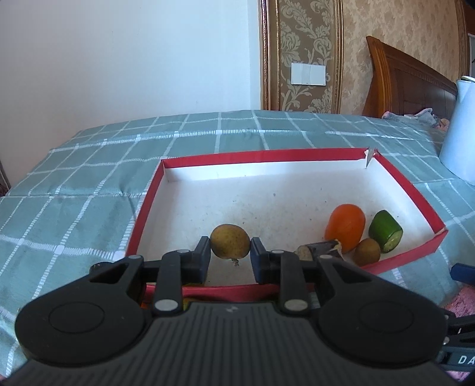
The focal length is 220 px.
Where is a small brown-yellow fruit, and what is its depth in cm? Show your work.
Position in the image: (230, 241)
Edges: (221, 258), (238, 226)
Size in pixels = √((238 - 221)² + (258 - 226)²) = 36 px
True size ≈ 2.5 cm
Depth = focal length · true size / size in pixels = 220 · 2.5 / 36 = 15.3 cm
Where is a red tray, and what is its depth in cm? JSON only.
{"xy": [139, 225], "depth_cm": 18.2}
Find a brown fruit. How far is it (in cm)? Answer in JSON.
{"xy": [367, 252], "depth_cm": 15.1}
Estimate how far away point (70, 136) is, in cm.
66.2
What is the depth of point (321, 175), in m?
0.28
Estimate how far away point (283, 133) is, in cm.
42.9
